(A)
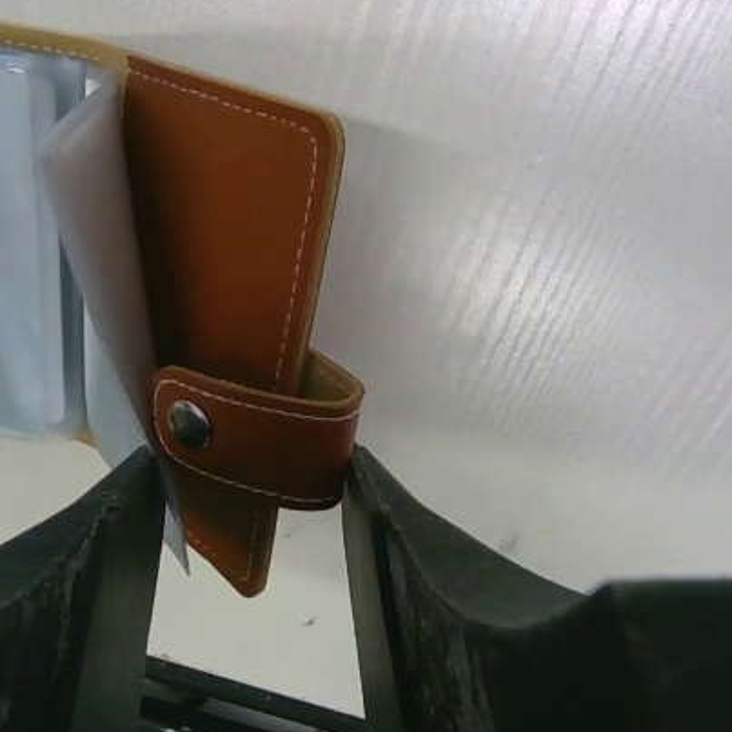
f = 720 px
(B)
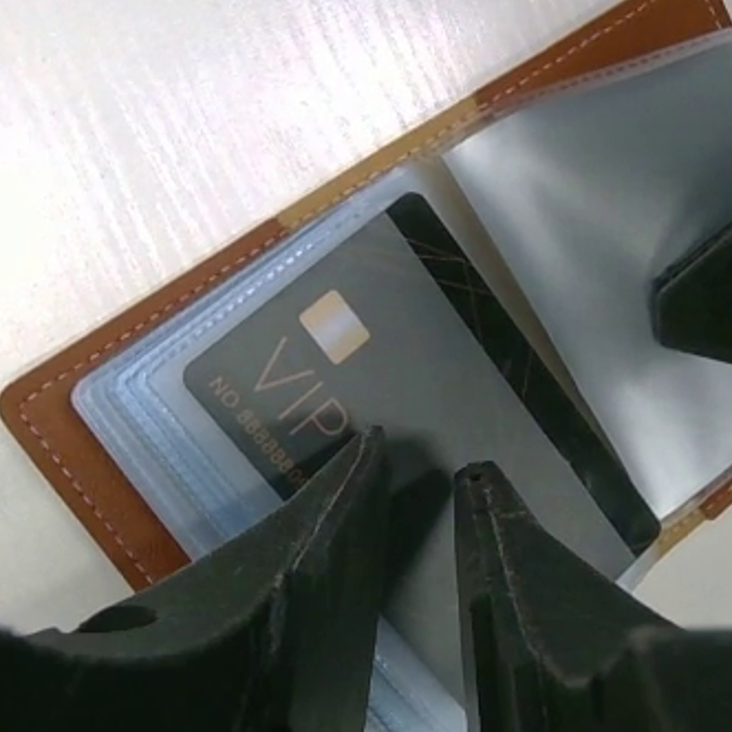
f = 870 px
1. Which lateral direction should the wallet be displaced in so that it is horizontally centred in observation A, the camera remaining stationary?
Right.
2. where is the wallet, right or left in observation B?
Right.
